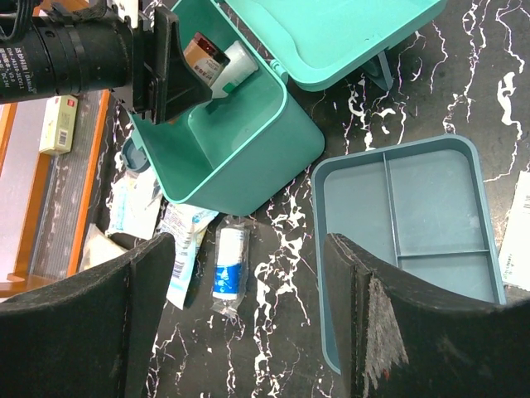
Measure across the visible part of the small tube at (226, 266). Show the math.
Physical size ≈ 4.0 cm
Edges: (214, 266), (247, 268)
Size in the image = √((247 − 214)² + (268 − 266)²) = 33 px
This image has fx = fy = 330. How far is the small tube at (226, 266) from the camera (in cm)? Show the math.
Depth = focal length × physical size ÷ size in the image = 330 × 4.0 ÷ 33 = 40.0 cm
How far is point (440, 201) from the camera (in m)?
0.31
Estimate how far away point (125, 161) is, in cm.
37.7
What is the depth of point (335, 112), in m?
0.39
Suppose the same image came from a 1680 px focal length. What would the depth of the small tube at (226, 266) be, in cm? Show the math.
Depth = focal length × physical size ÷ size in the image = 1680 × 4.0 ÷ 33 = 203.6 cm
